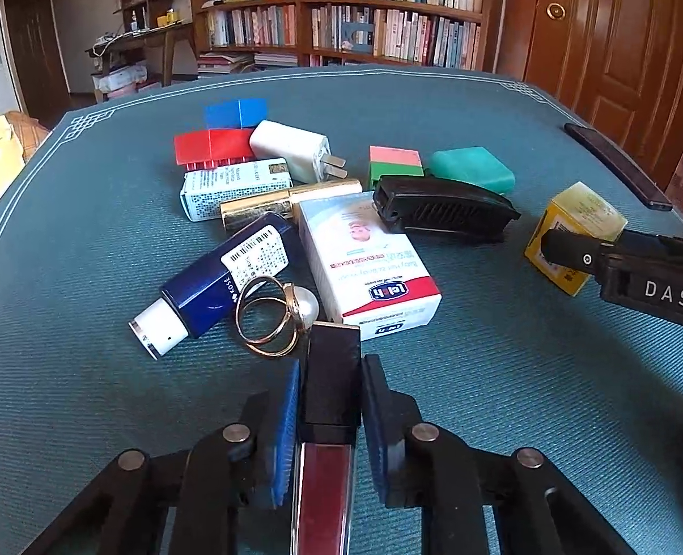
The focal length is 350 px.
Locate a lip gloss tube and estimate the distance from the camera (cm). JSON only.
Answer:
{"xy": [323, 493], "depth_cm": 9.0}

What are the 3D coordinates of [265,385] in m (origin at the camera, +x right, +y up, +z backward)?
(-0.031, -0.045, -0.137)

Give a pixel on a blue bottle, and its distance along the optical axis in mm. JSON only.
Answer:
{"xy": [224, 284], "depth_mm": 143}

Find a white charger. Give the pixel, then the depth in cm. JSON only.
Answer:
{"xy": [288, 157], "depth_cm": 20.6}

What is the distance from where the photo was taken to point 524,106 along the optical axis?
400mm

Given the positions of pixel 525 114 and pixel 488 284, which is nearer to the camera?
pixel 488 284

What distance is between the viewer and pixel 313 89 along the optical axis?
1.208ft

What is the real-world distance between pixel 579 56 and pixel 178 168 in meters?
1.409

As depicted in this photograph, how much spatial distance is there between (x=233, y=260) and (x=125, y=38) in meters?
2.455

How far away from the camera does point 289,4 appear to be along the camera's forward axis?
4.038 ft

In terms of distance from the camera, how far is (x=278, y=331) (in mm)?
148

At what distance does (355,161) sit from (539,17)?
4.267 feet

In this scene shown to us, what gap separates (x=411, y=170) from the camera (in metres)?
0.194

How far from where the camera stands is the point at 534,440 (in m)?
0.124

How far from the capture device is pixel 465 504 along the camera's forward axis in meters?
0.054

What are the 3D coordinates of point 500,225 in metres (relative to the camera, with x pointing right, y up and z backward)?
(0.097, 0.031, -0.195)

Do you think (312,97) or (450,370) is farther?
(312,97)

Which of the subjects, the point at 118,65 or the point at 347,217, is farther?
the point at 118,65

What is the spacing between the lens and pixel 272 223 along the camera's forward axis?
0.161 meters

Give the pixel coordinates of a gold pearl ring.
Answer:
[274, 318]

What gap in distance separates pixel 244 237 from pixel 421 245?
101 millimetres
